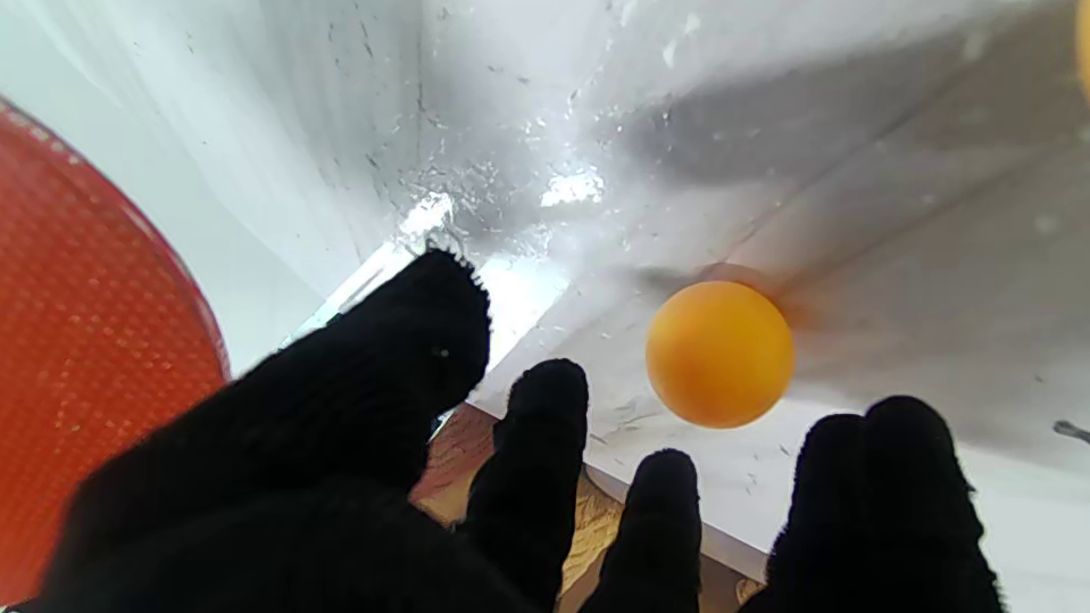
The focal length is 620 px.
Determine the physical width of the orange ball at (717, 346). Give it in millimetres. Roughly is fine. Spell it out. Thirty-eight millimetres
